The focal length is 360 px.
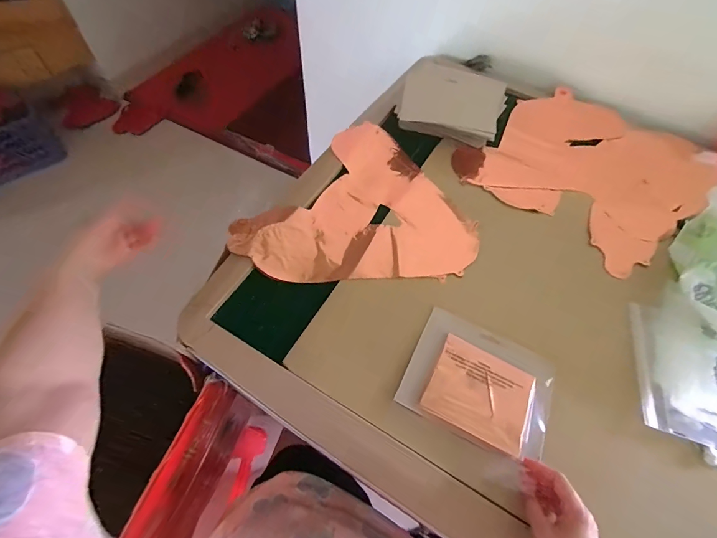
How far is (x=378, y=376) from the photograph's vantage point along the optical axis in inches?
19.89

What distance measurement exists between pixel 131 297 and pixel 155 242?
9.7cm

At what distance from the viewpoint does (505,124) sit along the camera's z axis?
82.1 centimetres

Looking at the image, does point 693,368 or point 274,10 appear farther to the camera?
point 274,10

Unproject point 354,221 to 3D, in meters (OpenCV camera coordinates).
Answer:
(-0.007, -0.087, 0.660)

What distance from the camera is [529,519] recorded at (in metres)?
0.404

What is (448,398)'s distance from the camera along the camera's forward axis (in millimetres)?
493

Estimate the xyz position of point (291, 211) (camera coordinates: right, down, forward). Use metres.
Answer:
(-0.125, -0.108, 0.669)

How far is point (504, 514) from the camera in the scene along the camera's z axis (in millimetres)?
416

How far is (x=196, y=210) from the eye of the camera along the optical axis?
631mm

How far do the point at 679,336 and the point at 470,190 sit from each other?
41.0cm

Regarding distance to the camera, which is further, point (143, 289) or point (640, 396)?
point (143, 289)

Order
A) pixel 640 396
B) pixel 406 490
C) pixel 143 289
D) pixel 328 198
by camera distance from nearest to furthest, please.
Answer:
pixel 406 490 → pixel 640 396 → pixel 143 289 → pixel 328 198

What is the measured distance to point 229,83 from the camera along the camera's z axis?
1.175m

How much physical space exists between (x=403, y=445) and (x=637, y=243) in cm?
56.2

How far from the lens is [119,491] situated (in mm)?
525

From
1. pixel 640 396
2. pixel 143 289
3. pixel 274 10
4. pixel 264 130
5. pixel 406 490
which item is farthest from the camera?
pixel 264 130

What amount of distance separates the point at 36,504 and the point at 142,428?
35.0cm

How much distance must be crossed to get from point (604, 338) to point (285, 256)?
519mm

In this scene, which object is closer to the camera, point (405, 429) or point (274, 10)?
point (405, 429)

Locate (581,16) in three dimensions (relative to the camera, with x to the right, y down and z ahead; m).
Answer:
(0.490, -0.556, 0.785)

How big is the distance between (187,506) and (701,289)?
34.32 inches

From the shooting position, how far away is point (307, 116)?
1.354m
